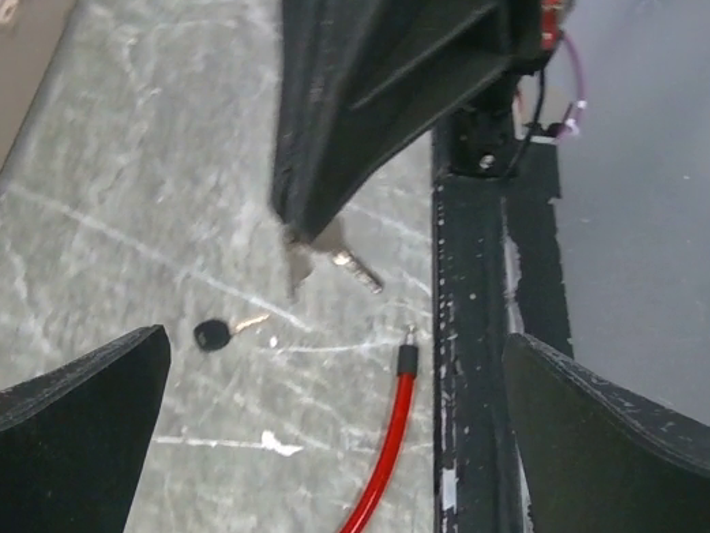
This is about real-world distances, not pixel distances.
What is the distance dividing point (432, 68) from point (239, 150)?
16.80 inches

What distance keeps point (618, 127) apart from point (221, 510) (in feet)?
1.768

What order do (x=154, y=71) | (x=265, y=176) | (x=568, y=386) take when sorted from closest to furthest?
(x=568, y=386)
(x=265, y=176)
(x=154, y=71)

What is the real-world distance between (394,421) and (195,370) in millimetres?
164

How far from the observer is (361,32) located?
0.134 metres

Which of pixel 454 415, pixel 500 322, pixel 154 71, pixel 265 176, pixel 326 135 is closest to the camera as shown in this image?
pixel 326 135

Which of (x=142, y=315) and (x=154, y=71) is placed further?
(x=154, y=71)

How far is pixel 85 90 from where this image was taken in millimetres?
584

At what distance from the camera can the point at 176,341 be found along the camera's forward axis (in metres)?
0.480

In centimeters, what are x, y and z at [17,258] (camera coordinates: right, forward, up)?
(-28.8, 49.9, 0.7)

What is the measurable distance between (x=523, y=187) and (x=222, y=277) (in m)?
0.302

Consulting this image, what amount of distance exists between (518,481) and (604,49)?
1.648 feet

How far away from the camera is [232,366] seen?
1.559ft

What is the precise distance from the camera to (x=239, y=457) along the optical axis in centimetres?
44.4

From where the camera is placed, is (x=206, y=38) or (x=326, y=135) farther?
(x=206, y=38)

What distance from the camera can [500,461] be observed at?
460 mm

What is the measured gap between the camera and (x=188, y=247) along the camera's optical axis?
519 millimetres

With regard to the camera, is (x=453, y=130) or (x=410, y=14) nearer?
(x=410, y=14)

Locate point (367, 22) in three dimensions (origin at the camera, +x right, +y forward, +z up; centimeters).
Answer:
(0.3, 13.3, 5.5)

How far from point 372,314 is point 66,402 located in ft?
1.360

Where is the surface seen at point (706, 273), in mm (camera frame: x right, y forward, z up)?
(336, 557, -7)

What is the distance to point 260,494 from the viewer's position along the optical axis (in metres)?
0.434

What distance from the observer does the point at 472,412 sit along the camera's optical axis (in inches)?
18.75
